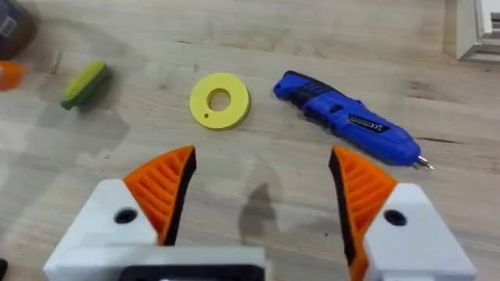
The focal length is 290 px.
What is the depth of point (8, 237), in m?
0.420
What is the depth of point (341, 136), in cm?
40.5
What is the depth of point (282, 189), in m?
0.397
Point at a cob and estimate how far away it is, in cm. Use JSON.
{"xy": [84, 84], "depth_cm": 44.3}
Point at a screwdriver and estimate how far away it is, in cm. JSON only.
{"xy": [351, 121], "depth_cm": 36.9}
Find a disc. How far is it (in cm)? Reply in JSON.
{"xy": [219, 100], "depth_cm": 44.1}
